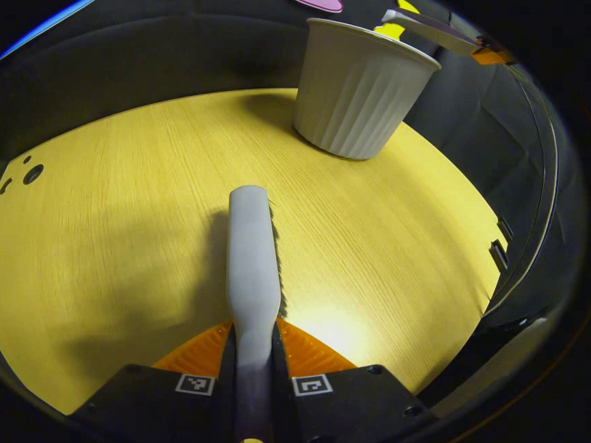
From the look of it, the grey broom seen at <252, 252> is 13.5 centimetres from the camera.
The real-world distance between the grey broom seen at <252, 252> and the spot at <428, 125> is approximately 65.9 centimetres.
In this photo, of the spot at <125, 151> and the spot at <405, 145>, the more distant one is the spot at <405, 145>.
Seen from the camera, the spot at <178, 166> lies at a depth of 23.0 centimetres.
